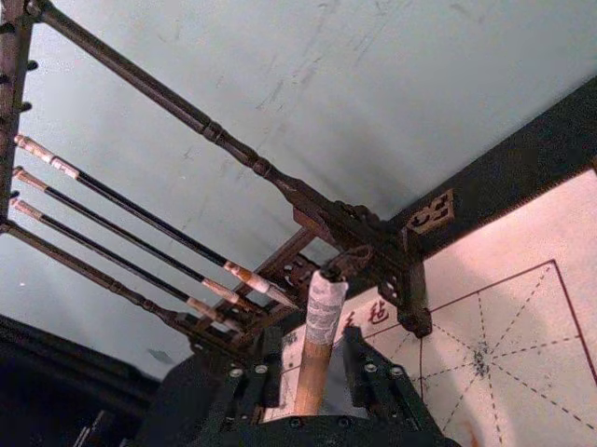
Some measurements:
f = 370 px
Distance of the handle @ (x=317, y=318) from the lens, in cm? Return JSON. Answer: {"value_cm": 14.8}
Along the viewing direction, how far away is pixel (x=399, y=58), in cm? Return JSON. Answer: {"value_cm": 29.1}
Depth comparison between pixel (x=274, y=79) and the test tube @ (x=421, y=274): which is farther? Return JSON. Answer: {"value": null}
